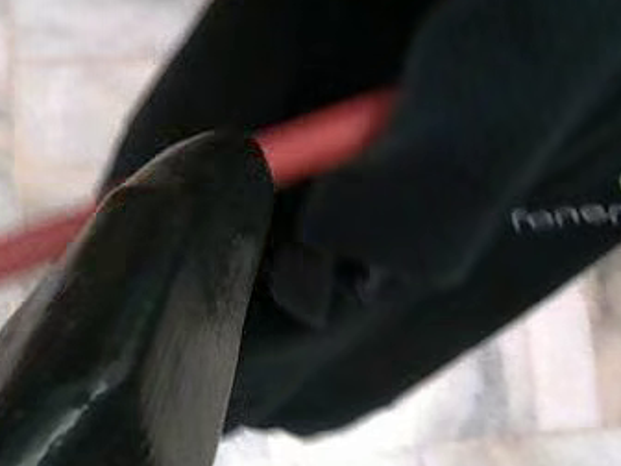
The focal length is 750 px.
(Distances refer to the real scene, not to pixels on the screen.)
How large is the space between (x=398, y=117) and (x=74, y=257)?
0.202 ft

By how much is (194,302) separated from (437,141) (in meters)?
0.059

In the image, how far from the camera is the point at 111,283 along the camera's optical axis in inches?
2.52

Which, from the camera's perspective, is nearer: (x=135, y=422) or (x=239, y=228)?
(x=135, y=422)

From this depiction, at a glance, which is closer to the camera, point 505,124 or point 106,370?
point 106,370

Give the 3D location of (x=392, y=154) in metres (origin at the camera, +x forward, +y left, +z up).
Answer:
(0.119, -0.013, 0.013)

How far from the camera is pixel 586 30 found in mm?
99

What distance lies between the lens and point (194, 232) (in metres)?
0.072

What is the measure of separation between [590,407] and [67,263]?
997 millimetres

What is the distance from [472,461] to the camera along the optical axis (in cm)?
88.5

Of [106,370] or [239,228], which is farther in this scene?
[239,228]

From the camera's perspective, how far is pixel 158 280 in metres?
0.065

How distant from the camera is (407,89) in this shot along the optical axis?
0.110 m

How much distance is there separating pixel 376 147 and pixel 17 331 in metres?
0.069

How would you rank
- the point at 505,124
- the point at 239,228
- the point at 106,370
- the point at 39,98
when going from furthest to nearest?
the point at 39,98 > the point at 505,124 > the point at 239,228 > the point at 106,370

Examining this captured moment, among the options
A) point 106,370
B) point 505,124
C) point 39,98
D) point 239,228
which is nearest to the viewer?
point 106,370

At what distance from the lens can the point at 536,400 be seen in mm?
939

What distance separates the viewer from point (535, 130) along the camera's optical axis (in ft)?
0.362

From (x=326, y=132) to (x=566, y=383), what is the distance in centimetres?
92.7

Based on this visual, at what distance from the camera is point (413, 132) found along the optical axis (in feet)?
0.379

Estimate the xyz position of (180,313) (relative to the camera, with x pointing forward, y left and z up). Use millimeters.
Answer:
(66, 11, -7)

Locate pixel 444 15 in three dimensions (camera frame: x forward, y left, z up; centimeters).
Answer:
(10.1, -1.9, 3.1)
